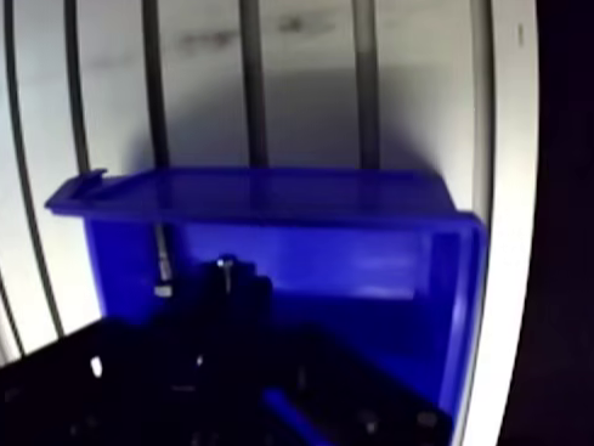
depth to the spot at pixel (337, 284): 21.9 cm.
estimated depth of the spot at pixel (56, 306): 27.5 cm.
the spot at pixel (337, 101) depth: 19.6 cm.
depth reading for the spot at pixel (357, 66): 19.3 cm.
lens-to-spot at pixel (17, 163) distance: 24.2 cm.
